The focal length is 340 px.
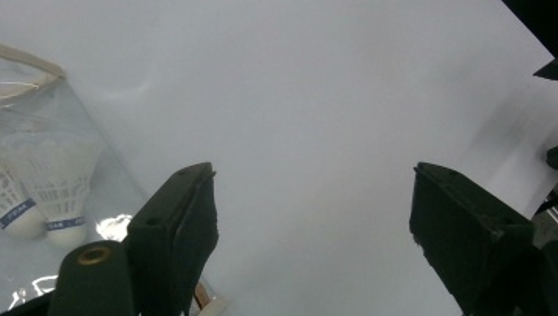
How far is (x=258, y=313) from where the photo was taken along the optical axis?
0.279 metres

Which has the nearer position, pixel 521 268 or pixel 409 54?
pixel 521 268

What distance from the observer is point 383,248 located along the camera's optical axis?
0.328 m

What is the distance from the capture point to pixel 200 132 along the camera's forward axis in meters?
0.315

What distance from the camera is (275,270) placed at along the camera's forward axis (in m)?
0.294

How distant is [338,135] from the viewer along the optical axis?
353mm

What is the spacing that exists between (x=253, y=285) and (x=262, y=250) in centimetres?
3.1

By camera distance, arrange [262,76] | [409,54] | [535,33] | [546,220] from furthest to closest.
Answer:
1. [546,220]
2. [535,33]
3. [409,54]
4. [262,76]

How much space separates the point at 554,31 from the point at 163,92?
0.572 m

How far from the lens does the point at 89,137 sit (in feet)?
0.937

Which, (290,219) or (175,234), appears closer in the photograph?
(175,234)

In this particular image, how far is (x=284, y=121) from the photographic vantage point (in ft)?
1.121

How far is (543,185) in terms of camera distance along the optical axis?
40.5 cm

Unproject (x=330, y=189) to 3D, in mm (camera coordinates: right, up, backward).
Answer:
(51, -32, -332)

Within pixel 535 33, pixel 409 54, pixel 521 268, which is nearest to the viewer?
pixel 521 268

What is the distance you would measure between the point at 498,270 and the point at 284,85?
30.7 centimetres

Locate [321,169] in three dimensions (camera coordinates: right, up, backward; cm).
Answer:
(4.3, -1.2, -33.6)

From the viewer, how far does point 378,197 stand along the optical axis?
1.128ft

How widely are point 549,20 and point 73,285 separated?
677 millimetres

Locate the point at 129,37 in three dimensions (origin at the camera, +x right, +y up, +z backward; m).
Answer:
(-0.144, 0.115, -0.325)

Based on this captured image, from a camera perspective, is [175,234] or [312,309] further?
[312,309]

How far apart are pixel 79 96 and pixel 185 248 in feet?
0.917

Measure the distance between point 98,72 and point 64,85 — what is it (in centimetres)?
3.1
